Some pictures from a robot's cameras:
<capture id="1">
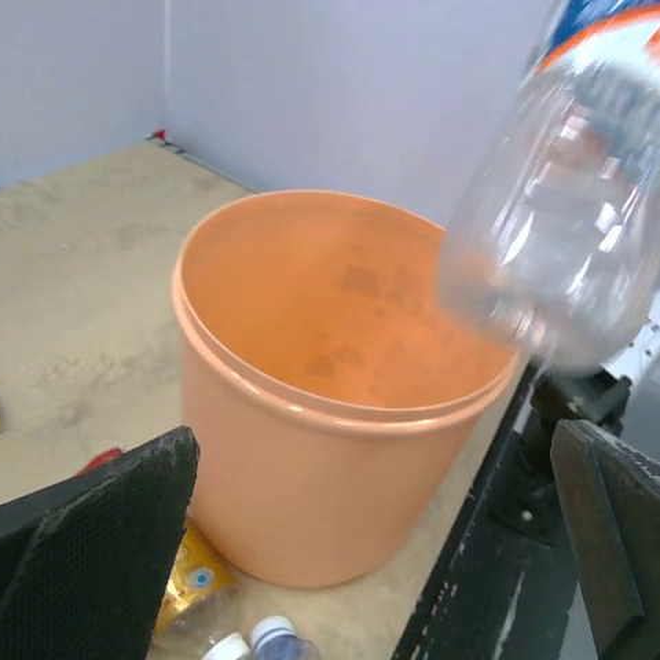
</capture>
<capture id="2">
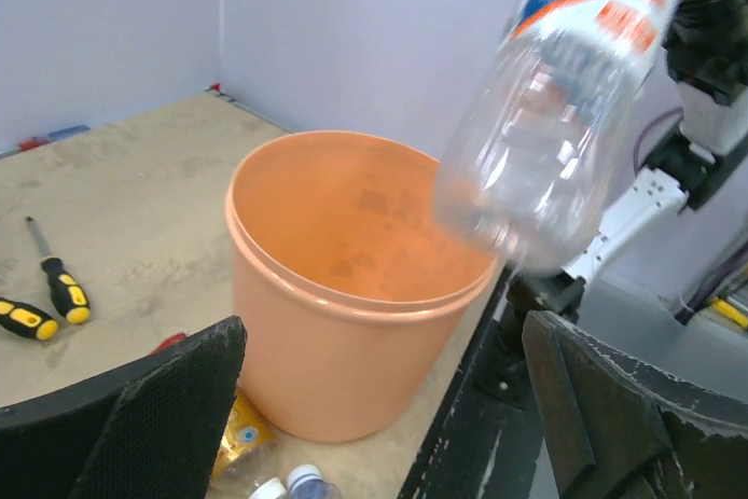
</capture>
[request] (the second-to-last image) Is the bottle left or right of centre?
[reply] right
